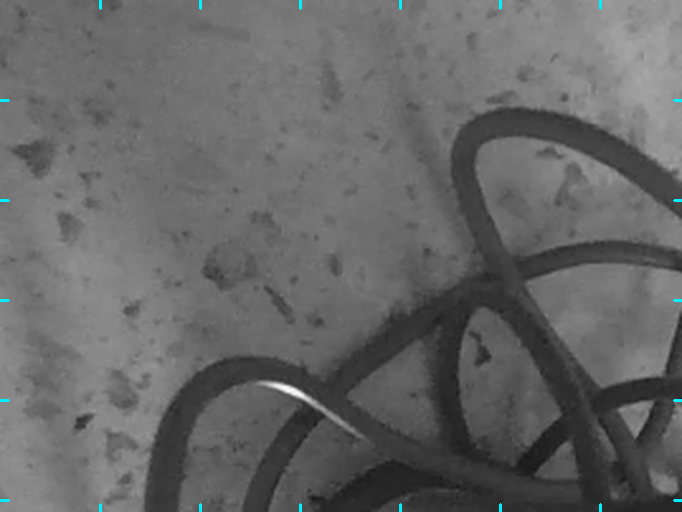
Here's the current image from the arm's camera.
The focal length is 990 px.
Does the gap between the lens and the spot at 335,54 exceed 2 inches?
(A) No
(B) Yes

B

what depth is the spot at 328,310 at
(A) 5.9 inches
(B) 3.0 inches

B

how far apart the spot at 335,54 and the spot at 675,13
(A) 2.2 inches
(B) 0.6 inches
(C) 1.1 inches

C

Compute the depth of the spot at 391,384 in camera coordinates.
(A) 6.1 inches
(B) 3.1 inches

B

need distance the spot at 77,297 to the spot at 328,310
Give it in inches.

0.7 inches

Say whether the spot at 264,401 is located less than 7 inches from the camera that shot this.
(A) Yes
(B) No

A

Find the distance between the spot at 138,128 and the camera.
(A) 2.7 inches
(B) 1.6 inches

A

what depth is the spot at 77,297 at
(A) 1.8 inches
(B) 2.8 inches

B

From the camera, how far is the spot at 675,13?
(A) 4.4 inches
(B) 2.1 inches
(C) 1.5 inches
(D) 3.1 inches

D

